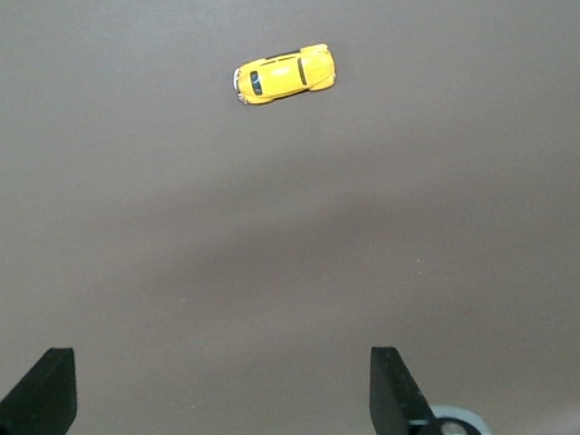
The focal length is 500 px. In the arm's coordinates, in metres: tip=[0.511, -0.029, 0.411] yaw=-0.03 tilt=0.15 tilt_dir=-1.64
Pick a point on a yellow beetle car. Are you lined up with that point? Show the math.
Yellow beetle car: pixel (265, 80)
Going straight down, the gripper lands at: (249, 134)
Offset right in the picture ≈ 0.019 m
Offset up in the picture ≈ 0.062 m
Picture right, in the arm's axes = (cos(yaw), sin(yaw)) = (cos(-0.03), sin(-0.03)) = (1.000, -0.030)
Picture up, in the arm's axes = (-sin(yaw), cos(yaw)) = (0.030, 1.000)
Move = offset right × picture right + offset up × picture up = 0.019 × (1.000, -0.030) + 0.062 × (0.030, 1.000) = (0.021, 0.061) m
New position = tip + move = (0.511, -0.029) + (0.021, 0.061) = (0.532, 0.032) m
Length of the move = √(0.021² + 0.061²) = 0.065 m
Lined up (within 0.02 m)? 0.065 ≥ 0.02, so no
